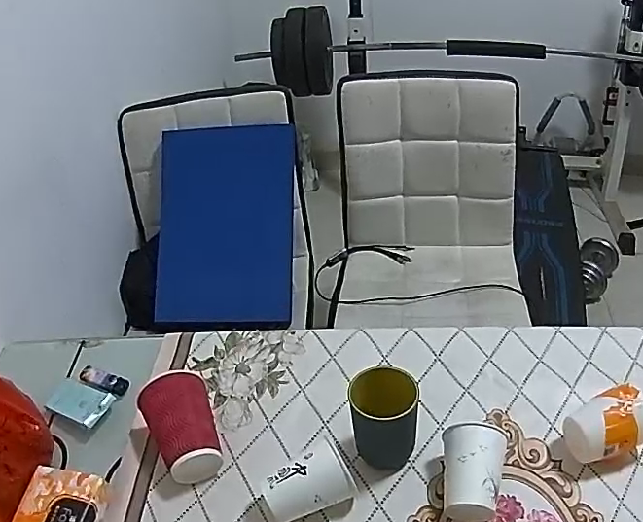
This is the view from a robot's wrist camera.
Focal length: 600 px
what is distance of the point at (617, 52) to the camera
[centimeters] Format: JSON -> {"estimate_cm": 192.1}
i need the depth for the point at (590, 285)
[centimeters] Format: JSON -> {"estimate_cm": 176.5}
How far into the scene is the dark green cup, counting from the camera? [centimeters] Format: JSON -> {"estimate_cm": 60.8}
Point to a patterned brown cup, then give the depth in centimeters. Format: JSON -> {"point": null, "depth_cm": null}
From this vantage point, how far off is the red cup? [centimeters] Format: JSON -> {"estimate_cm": 61.2}
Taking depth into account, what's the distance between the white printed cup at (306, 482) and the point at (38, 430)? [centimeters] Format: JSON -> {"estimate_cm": 33.6}
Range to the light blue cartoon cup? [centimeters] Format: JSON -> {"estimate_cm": null}
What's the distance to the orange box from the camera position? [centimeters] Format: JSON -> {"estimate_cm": 54.3}
